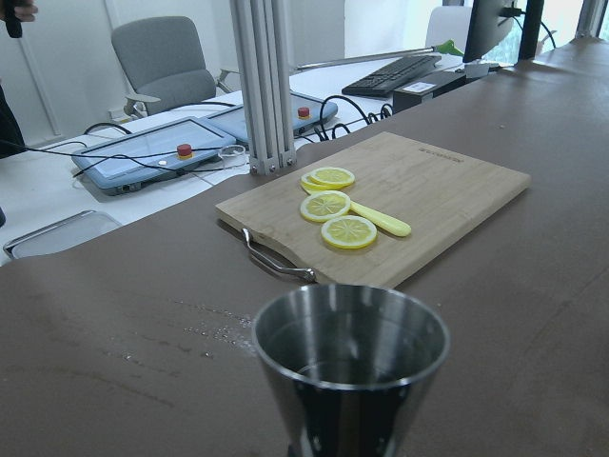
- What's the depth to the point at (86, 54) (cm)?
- Roughly 220.0 centimeters.
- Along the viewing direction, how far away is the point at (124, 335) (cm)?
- Roughly 38.8 centimeters.
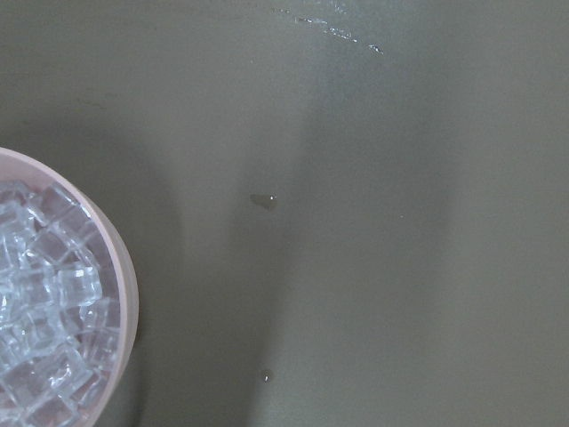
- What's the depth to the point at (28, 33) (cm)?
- Roughly 34.6 centimeters.
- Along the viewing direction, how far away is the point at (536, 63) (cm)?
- Roughly 33.6 centimeters.
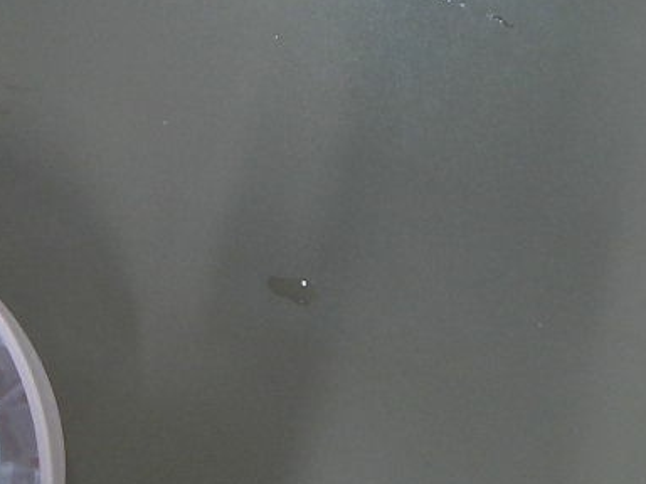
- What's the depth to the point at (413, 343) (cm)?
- Roughly 33.8 centimeters.
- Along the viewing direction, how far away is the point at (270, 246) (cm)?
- Roughly 34.4 centimeters.
